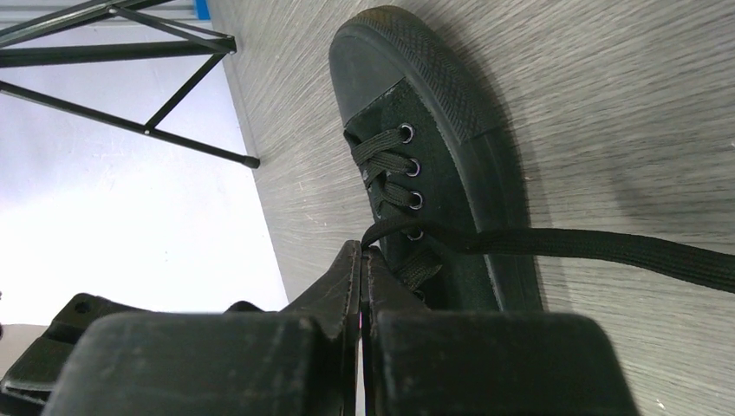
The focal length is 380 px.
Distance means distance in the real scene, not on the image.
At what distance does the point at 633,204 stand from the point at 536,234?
0.112 feet

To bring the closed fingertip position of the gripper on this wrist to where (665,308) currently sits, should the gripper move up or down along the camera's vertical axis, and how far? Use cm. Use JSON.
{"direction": "down", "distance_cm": 1.9}

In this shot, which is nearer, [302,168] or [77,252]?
[302,168]

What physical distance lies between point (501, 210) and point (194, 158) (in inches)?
25.54

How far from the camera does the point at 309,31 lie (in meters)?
0.32

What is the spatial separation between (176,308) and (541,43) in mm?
706

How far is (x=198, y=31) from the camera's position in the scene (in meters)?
0.47

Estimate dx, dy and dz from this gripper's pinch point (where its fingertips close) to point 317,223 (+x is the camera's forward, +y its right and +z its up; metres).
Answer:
(0.280, -0.056, 0.001)

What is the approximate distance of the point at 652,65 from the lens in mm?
119

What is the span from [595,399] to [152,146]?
752 millimetres

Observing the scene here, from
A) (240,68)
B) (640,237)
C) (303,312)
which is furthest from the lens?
(240,68)

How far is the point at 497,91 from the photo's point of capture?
0.17 meters

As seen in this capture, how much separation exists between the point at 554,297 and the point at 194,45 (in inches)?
19.59

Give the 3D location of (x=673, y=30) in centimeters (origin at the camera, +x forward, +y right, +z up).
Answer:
(11.2, 9.2, 5.4)

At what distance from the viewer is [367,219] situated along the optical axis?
0.32 m

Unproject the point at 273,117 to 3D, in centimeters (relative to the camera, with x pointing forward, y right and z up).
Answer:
(47.1, -12.1, 11.5)

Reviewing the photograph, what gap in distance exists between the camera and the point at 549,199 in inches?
6.46

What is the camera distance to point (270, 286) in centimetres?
74.2

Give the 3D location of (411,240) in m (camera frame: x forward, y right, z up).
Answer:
(0.187, 0.021, -0.016)

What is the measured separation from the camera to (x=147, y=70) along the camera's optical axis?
25.79 inches

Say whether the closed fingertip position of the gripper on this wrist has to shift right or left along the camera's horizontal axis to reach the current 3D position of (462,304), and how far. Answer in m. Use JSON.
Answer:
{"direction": "right", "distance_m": 0.048}

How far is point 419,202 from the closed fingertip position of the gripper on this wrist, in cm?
4.8

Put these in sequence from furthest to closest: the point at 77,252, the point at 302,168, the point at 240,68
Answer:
1. the point at 77,252
2. the point at 240,68
3. the point at 302,168

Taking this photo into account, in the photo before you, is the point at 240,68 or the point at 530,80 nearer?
the point at 530,80

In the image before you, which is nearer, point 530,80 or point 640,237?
point 640,237

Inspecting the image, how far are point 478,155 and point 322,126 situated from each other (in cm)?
21.6

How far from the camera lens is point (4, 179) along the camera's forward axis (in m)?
0.56
